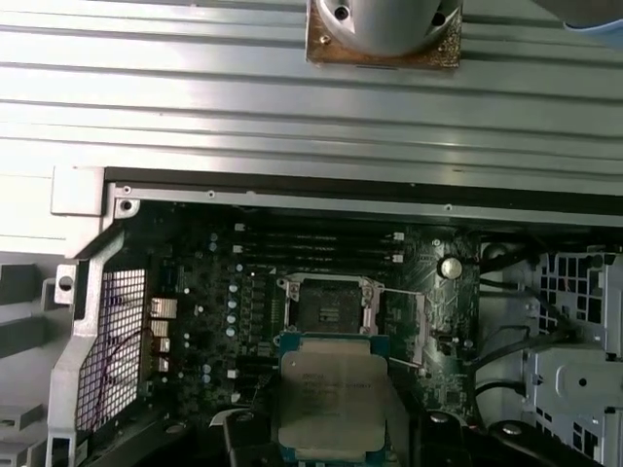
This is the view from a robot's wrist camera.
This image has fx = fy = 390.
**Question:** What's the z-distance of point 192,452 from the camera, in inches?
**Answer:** About 3.9in.

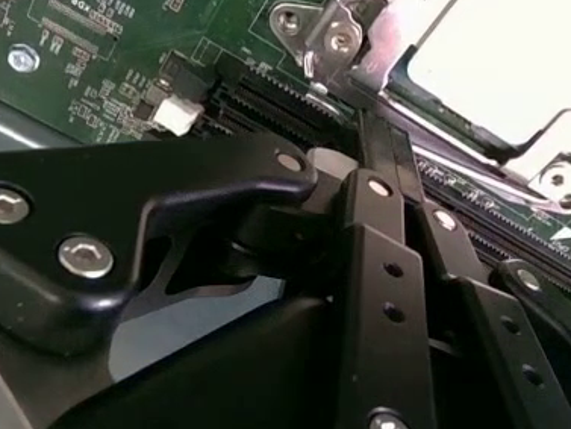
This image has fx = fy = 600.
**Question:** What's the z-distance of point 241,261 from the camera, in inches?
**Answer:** About 4.3in.

